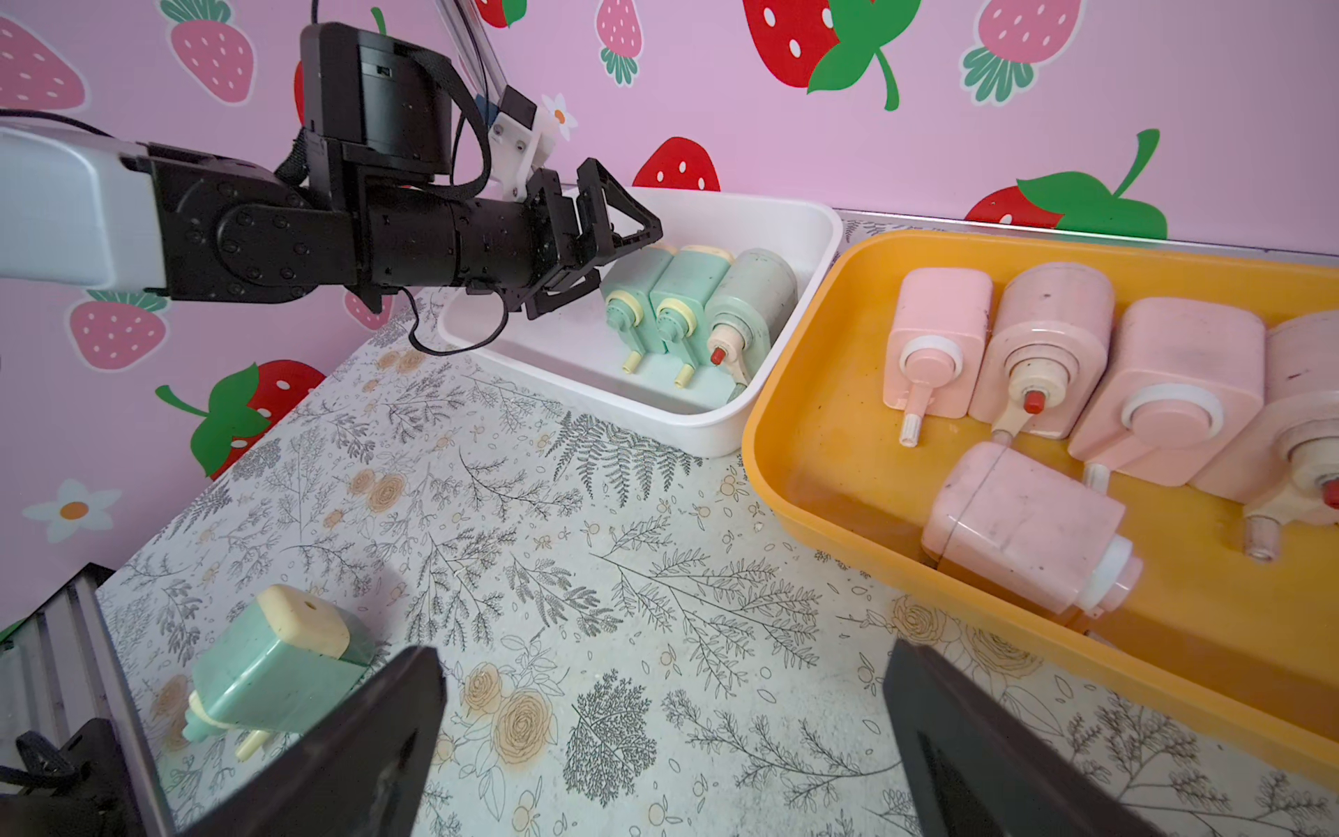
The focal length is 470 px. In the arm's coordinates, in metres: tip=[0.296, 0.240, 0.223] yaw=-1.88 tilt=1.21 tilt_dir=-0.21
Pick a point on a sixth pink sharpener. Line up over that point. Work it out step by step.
Sixth pink sharpener: at (941, 321)
Where the gripper would land: (768, 791)
Offset right in the picture ~ 0.147 m
Offset up in the picture ~ 0.208 m
Picture right, in the arm's axes = (cos(yaw), sin(yaw)) = (cos(-1.88), sin(-1.88)) = (-0.304, -0.953)
Picture up, in the arm's axes = (-sin(yaw), cos(yaw)) = (0.953, -0.304)
Move = offset right * picture right + offset up * picture up = 0.147 * (-0.304, -0.953) + 0.208 * (0.953, -0.304) = (0.154, -0.203) m
Target = tip + move = (0.296, 0.240) + (0.154, -0.203) = (0.450, 0.037) m
Distance to move = sqrt(0.154**2 + (-0.203)**2) = 0.255 m
Lined up before the move (within 0.02 m)? 0.255 >= 0.02, so no
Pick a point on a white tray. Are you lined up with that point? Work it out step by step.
White tray: at (560, 353)
Where the gripper would land: (768, 791)
Offset right in the picture ~ -0.169 m
Offset up in the picture ~ 0.353 m
Picture right, in the arm's axes = (cos(yaw), sin(yaw)) = (cos(-1.88), sin(-1.88)) = (-0.304, -0.953)
Picture up, in the arm's axes = (-sin(yaw), cos(yaw)) = (0.953, -0.304)
Move = offset right * picture right + offset up * picture up = -0.169 * (-0.304, -0.953) + 0.353 * (0.953, -0.304) = (0.388, 0.054) m
Target = tip + move = (0.296, 0.240) + (0.388, 0.054) = (0.684, 0.294) m
Distance to move = sqrt(0.388**2 + 0.054**2) = 0.392 m
Lined up (within 0.02 m)? 0.392 >= 0.02, so no
